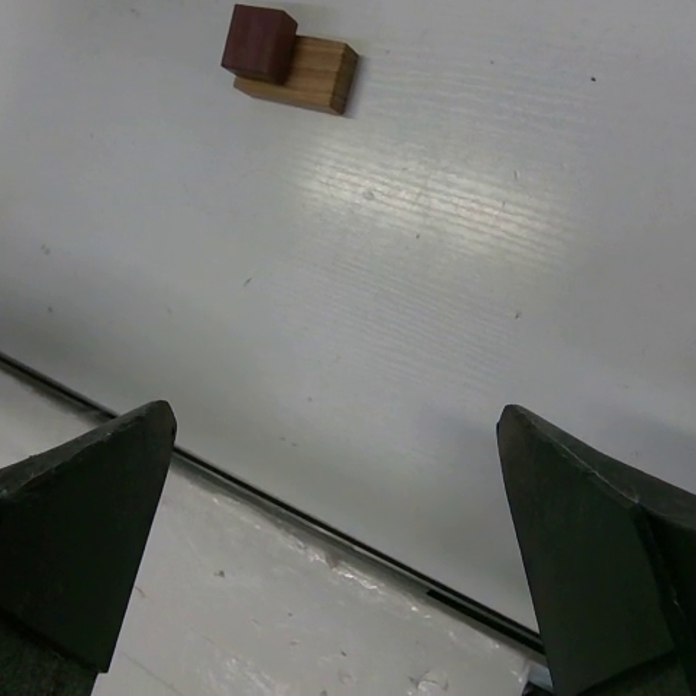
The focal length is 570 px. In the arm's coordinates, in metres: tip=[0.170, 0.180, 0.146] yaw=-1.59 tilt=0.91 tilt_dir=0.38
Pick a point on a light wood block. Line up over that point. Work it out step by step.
Light wood block: at (324, 64)
Going straight down, the gripper lands at: (468, 371)
Gap right in the picture ~ -0.067 m
Gap up in the picture ~ 0.146 m
Picture right, in the arm's axes = (cos(yaw), sin(yaw)) = (cos(-1.59), sin(-1.59)) = (-0.019, -1.000)
Picture up, in the arm's axes = (-sin(yaw), cos(yaw)) = (1.000, -0.019)
Move = gap right * picture right + gap up * picture up = -0.067 * (-0.019, -1.000) + 0.146 * (1.000, -0.019) = (0.147, 0.064) m
Goal = tip + move = (0.170, 0.180) + (0.147, 0.064) = (0.317, 0.244) m
Length of the move = sqrt(0.147**2 + 0.064**2) = 0.160 m
Lined up before the move (within 0.02 m)? 0.160 >= 0.02, so no
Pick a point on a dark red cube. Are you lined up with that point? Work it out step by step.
Dark red cube: at (263, 32)
Going straight down, the gripper lands at: (468, 371)
Gap right in the picture ~ -0.091 m
Gap up in the picture ~ 0.159 m
Picture right, in the arm's axes = (cos(yaw), sin(yaw)) = (cos(-1.59), sin(-1.59)) = (-0.019, -1.000)
Picture up, in the arm's axes = (-sin(yaw), cos(yaw)) = (1.000, -0.019)
Move = gap right * picture right + gap up * picture up = -0.091 * (-0.019, -1.000) + 0.159 * (1.000, -0.019) = (0.161, 0.088) m
Goal = tip + move = (0.170, 0.180) + (0.161, 0.088) = (0.331, 0.268) m
Length of the move = sqrt(0.161**2 + 0.088**2) = 0.183 m
Lined up (within 0.02 m)? 0.183 >= 0.02, so no
